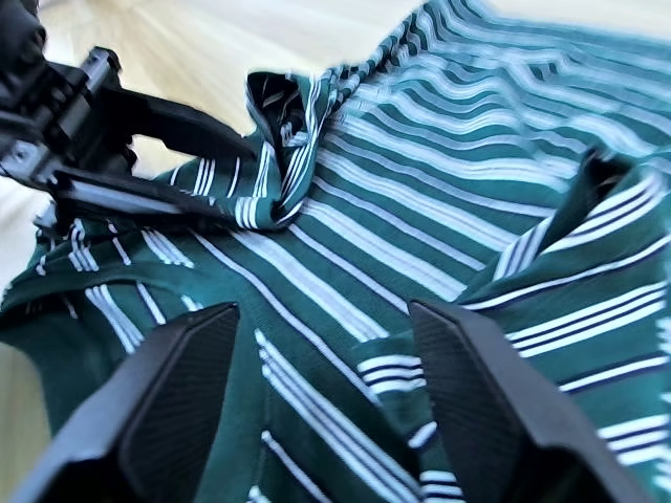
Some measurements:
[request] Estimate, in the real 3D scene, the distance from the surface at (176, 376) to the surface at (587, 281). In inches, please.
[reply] about 5.2 inches
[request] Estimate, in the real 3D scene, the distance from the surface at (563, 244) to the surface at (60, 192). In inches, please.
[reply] about 8.9 inches
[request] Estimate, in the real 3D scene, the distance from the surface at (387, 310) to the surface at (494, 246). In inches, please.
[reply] about 2.2 inches
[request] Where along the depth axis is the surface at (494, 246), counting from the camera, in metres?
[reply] about 0.141 metres
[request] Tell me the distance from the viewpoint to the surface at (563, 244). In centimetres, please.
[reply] about 11.7 centimetres
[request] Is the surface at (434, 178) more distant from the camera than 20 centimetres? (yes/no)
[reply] no
